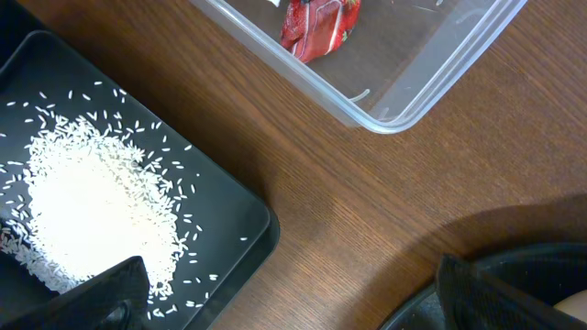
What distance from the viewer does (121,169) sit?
0.244 metres

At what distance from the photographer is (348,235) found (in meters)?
0.252

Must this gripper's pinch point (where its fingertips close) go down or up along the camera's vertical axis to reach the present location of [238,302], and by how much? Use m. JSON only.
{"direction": "down", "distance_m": 0.084}

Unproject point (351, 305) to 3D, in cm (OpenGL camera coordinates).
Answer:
(4.9, -12.0, -25.4)

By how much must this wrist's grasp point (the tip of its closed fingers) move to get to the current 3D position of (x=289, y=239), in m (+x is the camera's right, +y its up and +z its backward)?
(-0.003, -0.029, -0.157)

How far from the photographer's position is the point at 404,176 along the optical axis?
251 mm

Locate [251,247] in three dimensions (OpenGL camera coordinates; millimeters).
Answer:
(-36, -69, -250)

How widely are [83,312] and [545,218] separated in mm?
322

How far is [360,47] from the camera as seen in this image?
0.246 m

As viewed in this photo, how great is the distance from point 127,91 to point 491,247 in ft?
1.101

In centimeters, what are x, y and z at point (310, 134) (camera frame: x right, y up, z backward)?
(1.3, 2.6, -24.9)

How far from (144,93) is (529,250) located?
34.9 cm

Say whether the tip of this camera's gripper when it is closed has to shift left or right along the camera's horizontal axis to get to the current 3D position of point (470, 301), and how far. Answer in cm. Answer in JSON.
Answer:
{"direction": "right", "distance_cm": 4.8}

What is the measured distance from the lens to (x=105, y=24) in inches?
9.66

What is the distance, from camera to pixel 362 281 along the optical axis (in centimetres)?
25.3

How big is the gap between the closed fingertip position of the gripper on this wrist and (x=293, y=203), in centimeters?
15.6

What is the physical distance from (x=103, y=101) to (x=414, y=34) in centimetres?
26.2

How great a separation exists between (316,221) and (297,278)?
5.1 cm

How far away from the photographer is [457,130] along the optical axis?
0.250 m

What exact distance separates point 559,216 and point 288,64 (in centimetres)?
26.8

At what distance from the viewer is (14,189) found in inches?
9.63

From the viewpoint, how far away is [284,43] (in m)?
0.212
